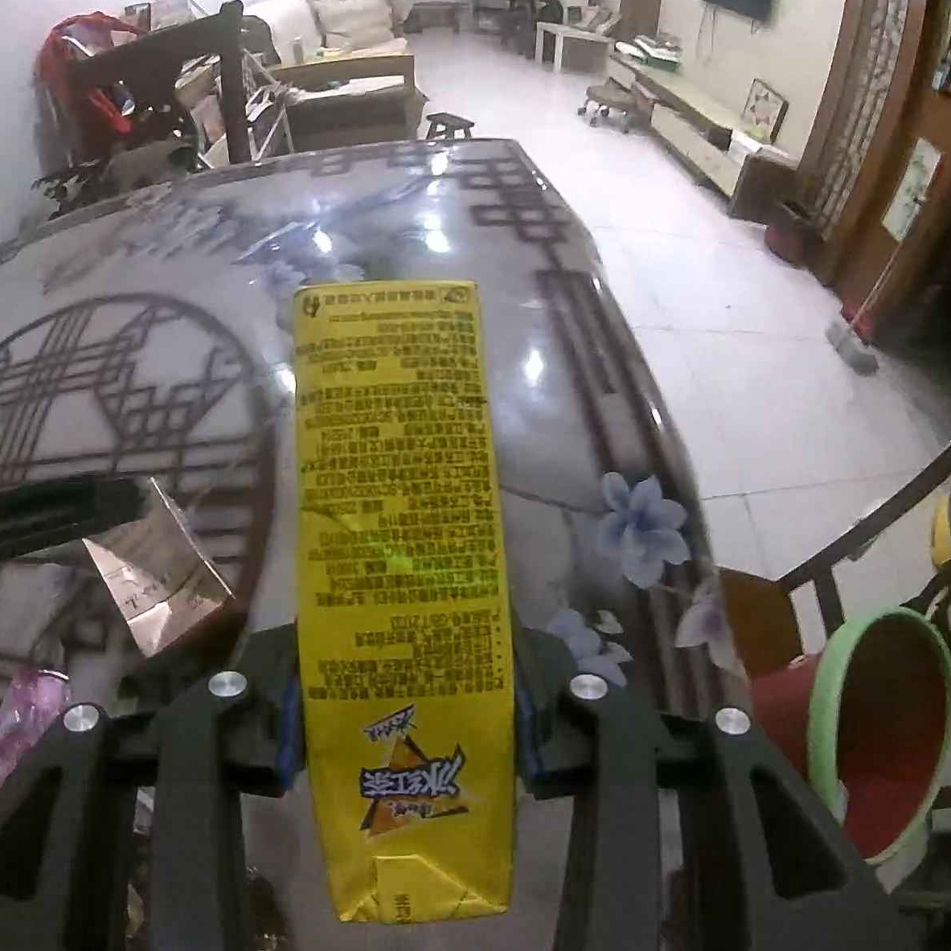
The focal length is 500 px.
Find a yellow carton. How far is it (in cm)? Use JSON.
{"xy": [401, 563], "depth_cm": 8.7}
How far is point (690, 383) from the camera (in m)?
1.253
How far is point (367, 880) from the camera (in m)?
0.072
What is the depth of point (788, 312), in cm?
144.1
